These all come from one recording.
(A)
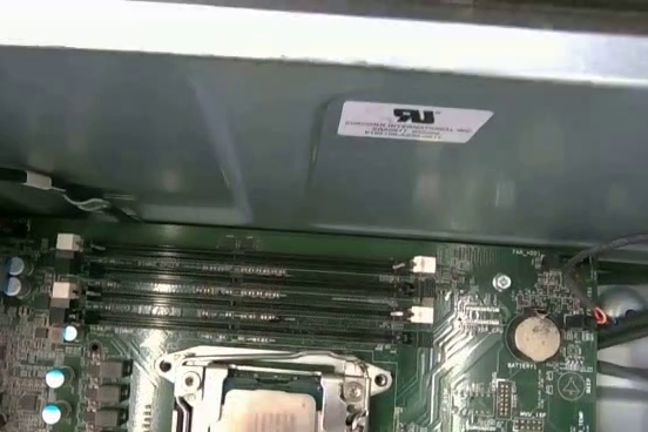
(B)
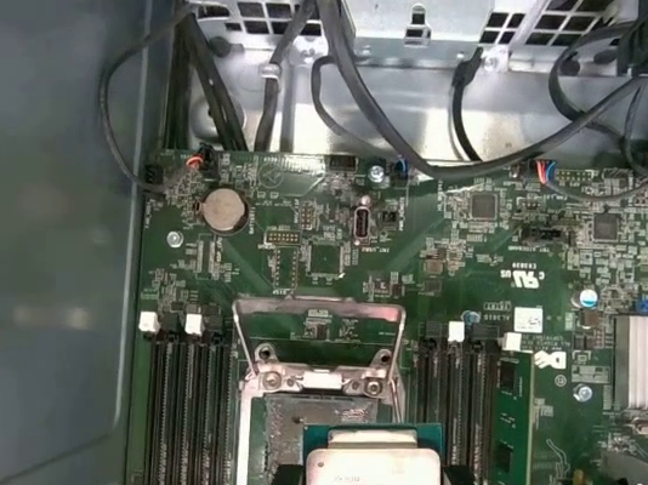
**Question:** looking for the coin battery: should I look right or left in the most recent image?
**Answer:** left

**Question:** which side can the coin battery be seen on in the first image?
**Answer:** right

